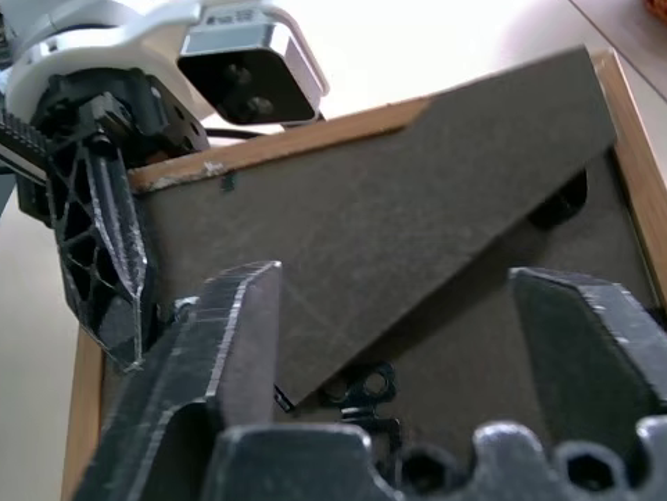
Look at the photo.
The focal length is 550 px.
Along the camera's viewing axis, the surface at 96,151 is 6.9 in out.
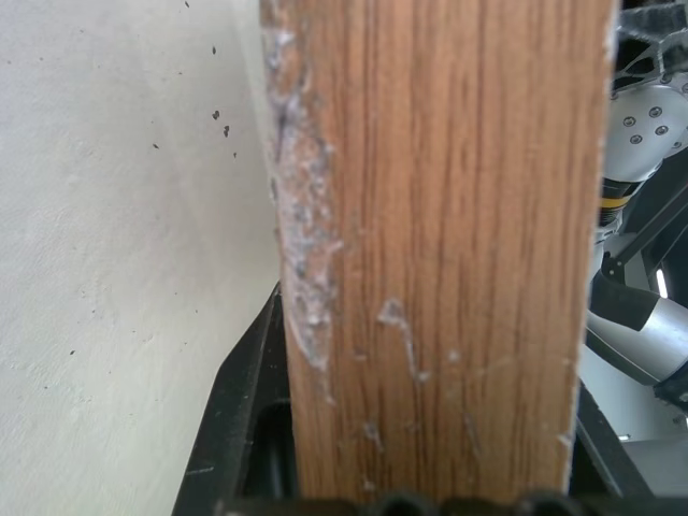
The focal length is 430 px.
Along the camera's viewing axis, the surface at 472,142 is 2.2 in out.
